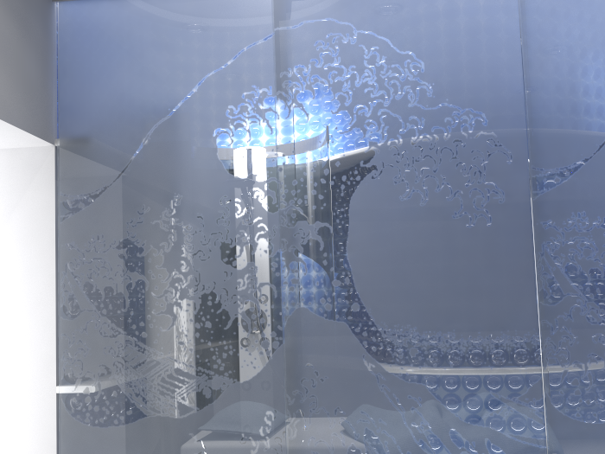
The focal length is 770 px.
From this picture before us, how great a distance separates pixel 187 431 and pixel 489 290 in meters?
1.43

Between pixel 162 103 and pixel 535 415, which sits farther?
pixel 162 103

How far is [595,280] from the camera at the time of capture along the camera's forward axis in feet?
10.4

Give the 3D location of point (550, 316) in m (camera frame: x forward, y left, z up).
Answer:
(3.17, -1.02, -0.37)

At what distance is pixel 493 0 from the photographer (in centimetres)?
332

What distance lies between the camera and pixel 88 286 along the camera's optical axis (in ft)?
11.3

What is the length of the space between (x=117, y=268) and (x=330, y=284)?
3.15 ft

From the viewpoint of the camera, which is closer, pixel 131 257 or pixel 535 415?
pixel 535 415

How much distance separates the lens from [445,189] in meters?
3.28

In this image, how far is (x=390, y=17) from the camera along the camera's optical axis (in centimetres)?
337

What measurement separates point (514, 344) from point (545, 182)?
688mm

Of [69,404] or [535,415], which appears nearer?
[535,415]

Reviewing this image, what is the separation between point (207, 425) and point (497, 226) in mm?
1509

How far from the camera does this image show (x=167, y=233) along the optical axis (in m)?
3.42

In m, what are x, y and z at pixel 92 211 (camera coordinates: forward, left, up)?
(3.47, 0.96, 0.07)

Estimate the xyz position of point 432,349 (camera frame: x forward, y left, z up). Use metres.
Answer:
(3.23, -0.55, -0.51)

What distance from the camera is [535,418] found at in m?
3.16

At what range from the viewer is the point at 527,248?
322cm

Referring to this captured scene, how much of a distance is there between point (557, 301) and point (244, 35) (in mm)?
1781

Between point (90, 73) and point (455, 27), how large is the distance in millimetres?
1661

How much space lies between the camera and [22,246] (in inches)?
138
